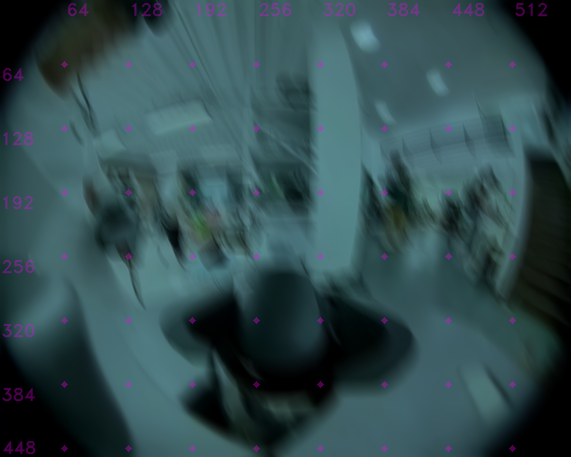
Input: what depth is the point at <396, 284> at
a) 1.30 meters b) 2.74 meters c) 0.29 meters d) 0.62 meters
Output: a
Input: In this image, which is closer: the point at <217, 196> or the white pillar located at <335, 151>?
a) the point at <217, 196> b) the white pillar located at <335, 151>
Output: b
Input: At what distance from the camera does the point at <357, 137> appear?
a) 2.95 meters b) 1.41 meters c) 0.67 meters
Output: c
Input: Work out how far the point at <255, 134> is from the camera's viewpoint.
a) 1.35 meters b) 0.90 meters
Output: a
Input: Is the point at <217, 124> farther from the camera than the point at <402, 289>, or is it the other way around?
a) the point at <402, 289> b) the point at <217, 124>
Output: b
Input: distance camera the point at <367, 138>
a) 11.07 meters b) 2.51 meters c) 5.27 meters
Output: c
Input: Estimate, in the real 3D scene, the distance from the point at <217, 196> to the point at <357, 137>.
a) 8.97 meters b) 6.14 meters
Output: b
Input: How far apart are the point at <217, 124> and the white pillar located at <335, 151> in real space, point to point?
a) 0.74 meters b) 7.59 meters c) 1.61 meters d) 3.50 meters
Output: d
